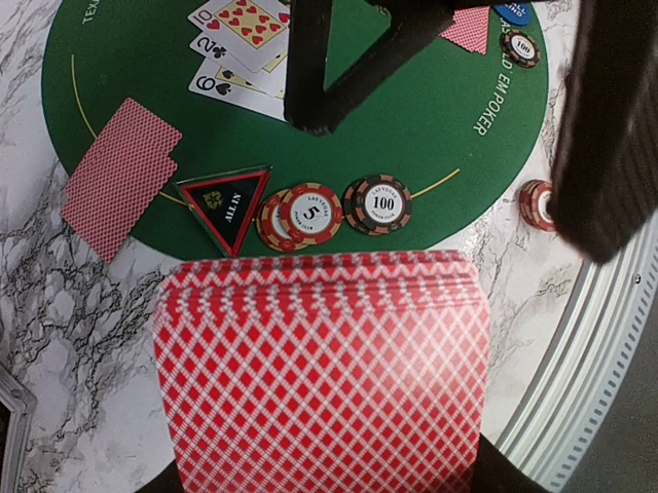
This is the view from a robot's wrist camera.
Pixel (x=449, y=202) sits twenty-four centimetres from the camera.
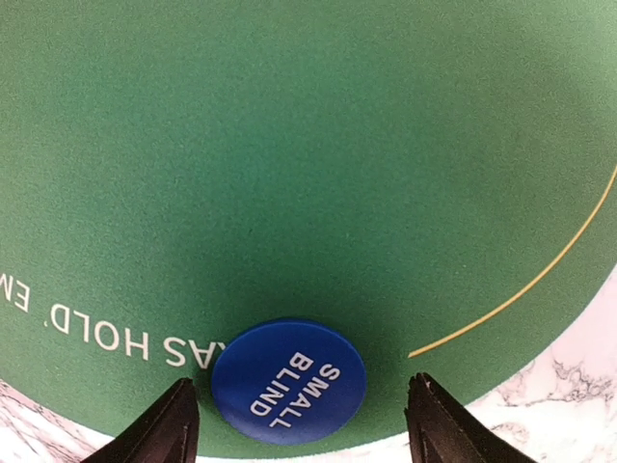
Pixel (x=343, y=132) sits nine centimetres from the camera.
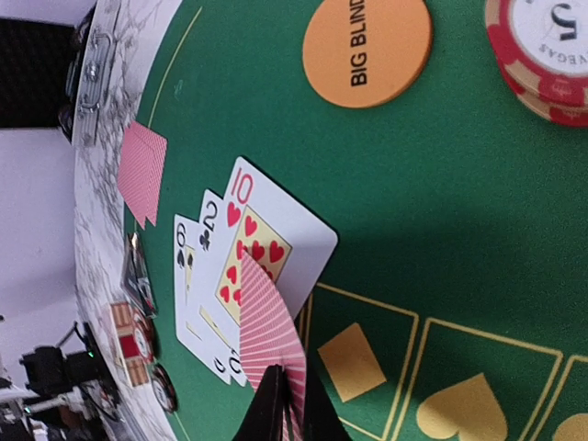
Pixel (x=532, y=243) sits six centimetres from the camera.
